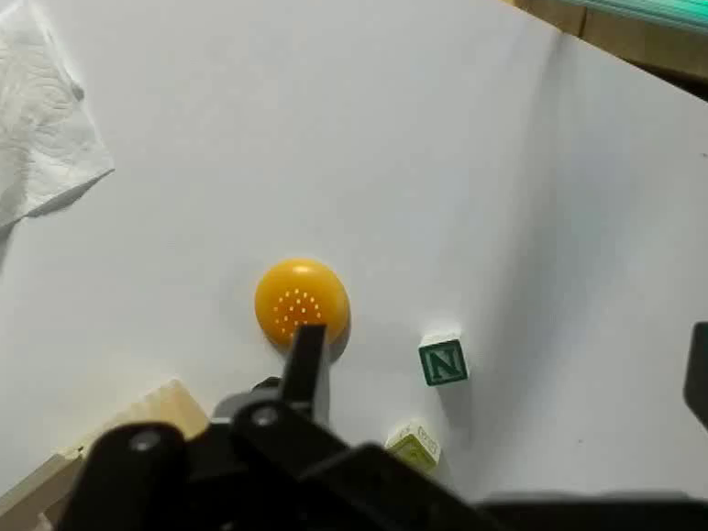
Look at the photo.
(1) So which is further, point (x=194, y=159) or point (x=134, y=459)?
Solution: Point (x=194, y=159)
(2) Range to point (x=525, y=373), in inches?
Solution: About 19 inches
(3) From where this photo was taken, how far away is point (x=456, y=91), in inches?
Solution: About 18 inches
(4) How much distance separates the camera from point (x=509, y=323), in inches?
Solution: About 19 inches
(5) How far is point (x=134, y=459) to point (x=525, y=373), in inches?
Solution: About 16 inches
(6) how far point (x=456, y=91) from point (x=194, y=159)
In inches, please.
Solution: About 8 inches
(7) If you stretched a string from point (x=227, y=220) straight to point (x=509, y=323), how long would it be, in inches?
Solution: About 9 inches
